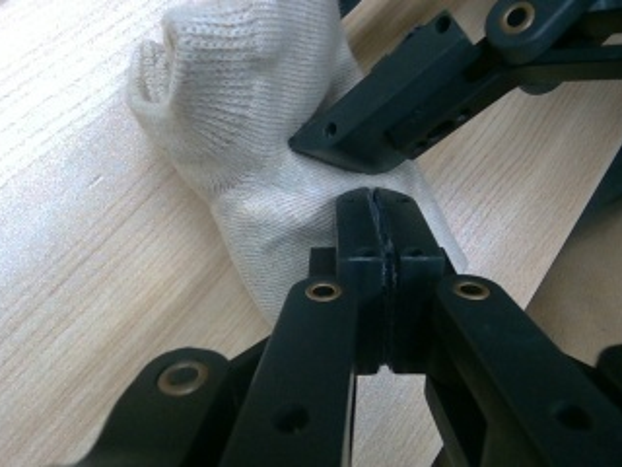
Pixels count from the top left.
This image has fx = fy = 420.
Along the viewing direction, how far away is the point at (453, 187)?
Options: 73.5 cm | 13.6 cm | 41.9 cm | 23.8 cm
=> 13.6 cm
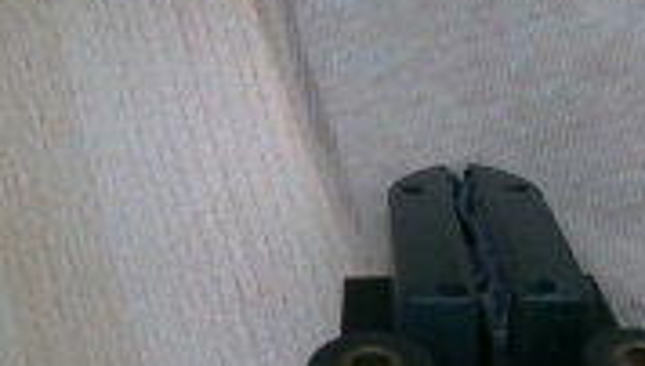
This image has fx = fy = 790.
Along the viewing direction, how far away is the sock at (639, 16)?
Options: 40.7 cm | 21.5 cm | 11.3 cm | 6.0 cm
=> 11.3 cm
